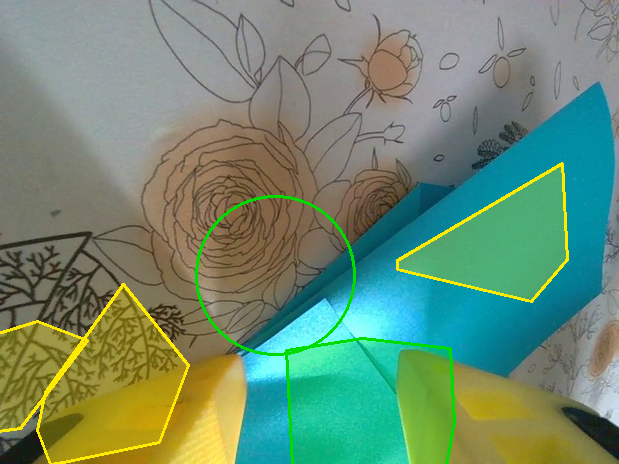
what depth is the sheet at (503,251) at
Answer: It's roughly 12.7 cm from the lens.
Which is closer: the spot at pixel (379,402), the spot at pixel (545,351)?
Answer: the spot at pixel (379,402)
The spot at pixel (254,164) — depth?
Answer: 8.4 cm, roughly.
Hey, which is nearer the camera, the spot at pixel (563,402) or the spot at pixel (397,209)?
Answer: The spot at pixel (563,402), it seems.
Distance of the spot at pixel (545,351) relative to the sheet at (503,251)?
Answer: Around 9.6 cm.
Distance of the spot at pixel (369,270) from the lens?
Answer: It's roughly 10.2 cm from the lens.
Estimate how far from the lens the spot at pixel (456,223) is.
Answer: Its depth is about 11.2 cm.
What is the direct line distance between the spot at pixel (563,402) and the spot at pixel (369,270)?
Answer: approx 5.0 cm
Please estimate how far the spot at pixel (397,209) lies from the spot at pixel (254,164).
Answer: roughly 4.5 cm
